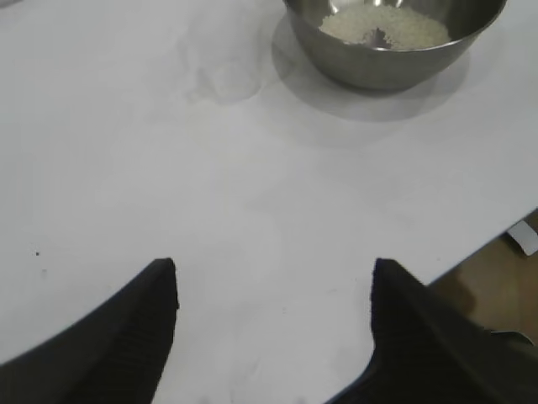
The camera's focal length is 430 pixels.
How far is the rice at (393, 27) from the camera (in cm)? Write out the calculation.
Real size ~ 13.8 cm
Endpoints: (323, 20), (448, 33)
Size in pixels = sqrt((448 - 323)**2 + (33 - 20)**2) = 126 px
Depth = focal length * real size / size in pixels = 430 * 13.8 / 126 = 47.1 cm
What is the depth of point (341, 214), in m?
0.378
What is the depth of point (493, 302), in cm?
108.9
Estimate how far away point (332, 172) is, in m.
0.401
